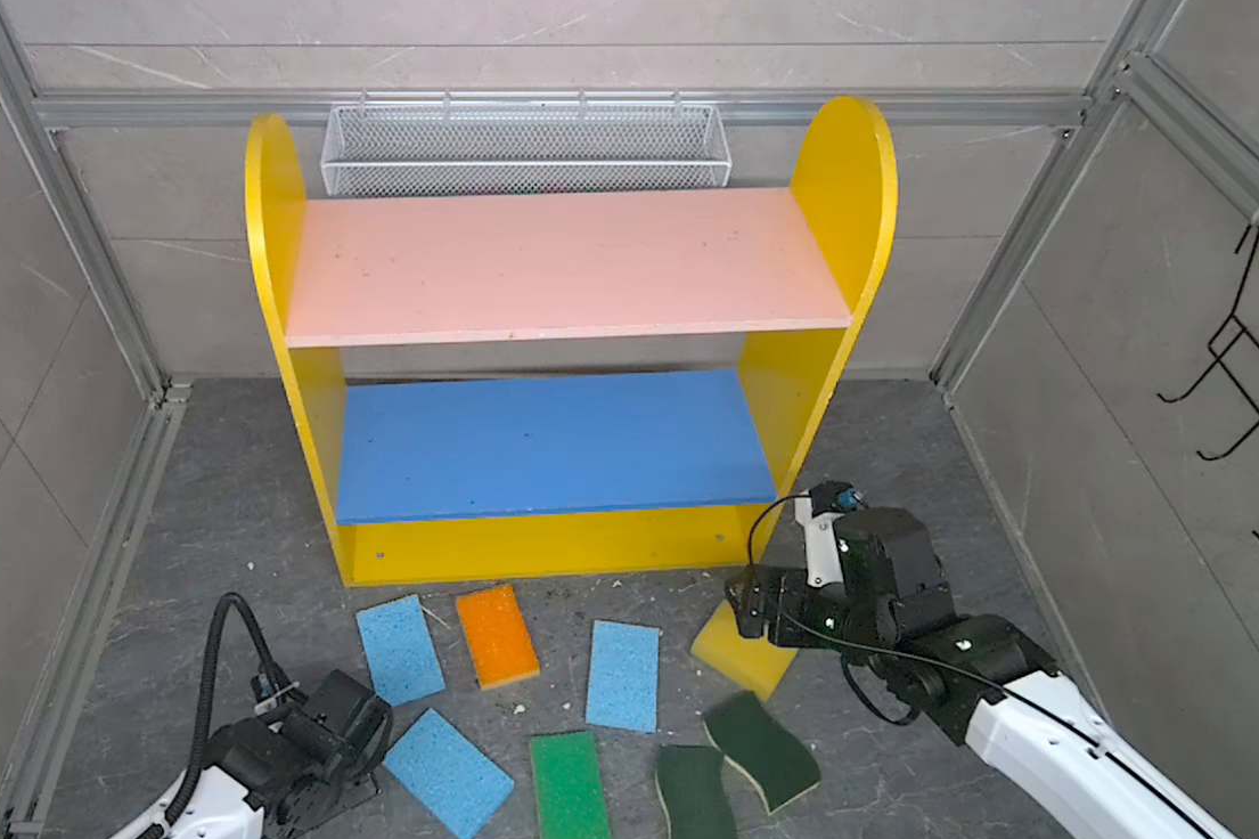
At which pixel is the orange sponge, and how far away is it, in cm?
(504, 648), 94.4 cm
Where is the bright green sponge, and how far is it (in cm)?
(573, 809), 82.7 cm
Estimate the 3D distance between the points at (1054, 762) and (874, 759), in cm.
41.3
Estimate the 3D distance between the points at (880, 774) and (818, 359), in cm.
44.9
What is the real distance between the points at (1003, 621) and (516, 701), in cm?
50.4
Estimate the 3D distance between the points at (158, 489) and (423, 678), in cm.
46.4
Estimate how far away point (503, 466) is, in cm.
93.7
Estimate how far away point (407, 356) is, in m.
1.25
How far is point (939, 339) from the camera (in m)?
1.23
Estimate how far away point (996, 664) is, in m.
0.55
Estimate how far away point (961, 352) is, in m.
1.21
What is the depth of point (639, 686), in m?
0.92
